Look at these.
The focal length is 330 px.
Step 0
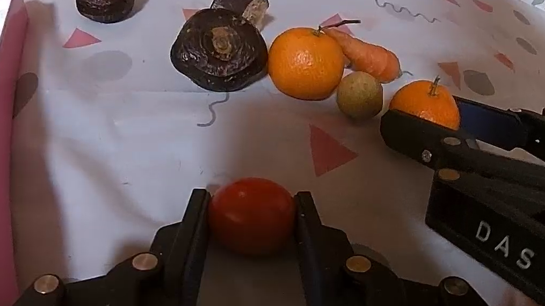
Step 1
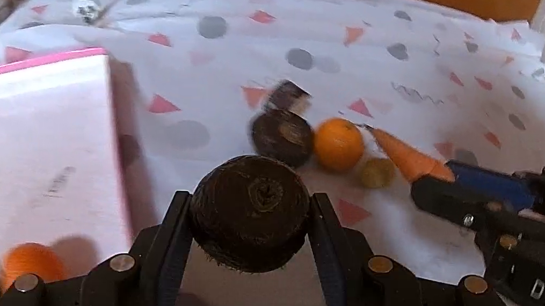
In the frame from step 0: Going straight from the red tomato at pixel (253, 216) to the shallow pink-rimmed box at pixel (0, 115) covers 120mm.
